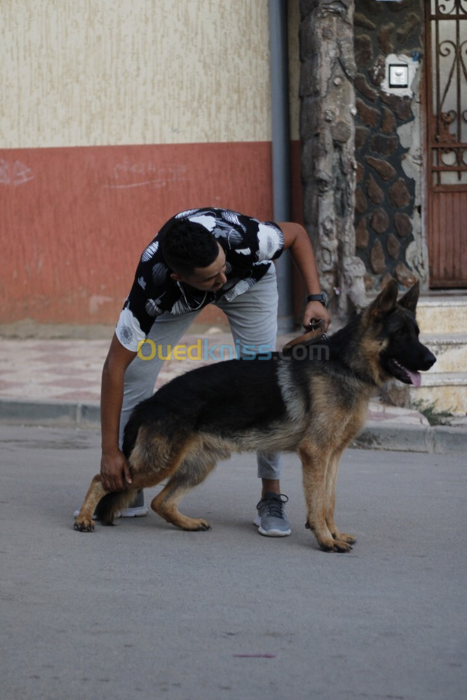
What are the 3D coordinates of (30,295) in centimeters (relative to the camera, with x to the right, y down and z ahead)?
(-228, -62, 2066)

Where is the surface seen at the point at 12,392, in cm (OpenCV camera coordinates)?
(-183, 35, 1527)

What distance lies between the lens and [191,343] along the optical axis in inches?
758

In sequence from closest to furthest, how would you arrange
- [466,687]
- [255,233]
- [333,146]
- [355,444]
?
[466,687] < [255,233] < [355,444] < [333,146]

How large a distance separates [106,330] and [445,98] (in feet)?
15.3

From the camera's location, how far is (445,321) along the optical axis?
16000mm

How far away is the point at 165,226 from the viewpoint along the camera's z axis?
27.1ft

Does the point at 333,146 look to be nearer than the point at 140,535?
No

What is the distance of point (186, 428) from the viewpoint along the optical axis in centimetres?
859

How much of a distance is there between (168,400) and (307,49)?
9.40 metres

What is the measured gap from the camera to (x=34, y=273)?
20578 millimetres

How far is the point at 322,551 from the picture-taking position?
8.53 m

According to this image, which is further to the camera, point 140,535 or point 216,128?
point 216,128

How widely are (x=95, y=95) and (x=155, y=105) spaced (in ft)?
2.18

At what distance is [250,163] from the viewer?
784 inches

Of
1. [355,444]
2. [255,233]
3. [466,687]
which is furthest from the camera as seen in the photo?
[355,444]

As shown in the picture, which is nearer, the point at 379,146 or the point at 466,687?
the point at 466,687

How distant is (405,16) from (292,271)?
3.23 metres

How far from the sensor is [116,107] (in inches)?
783

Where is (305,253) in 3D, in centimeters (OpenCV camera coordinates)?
(36, -48, 916)

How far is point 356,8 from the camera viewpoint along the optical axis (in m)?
18.4

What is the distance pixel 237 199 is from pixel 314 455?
11739 millimetres

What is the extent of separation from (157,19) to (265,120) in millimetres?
1562
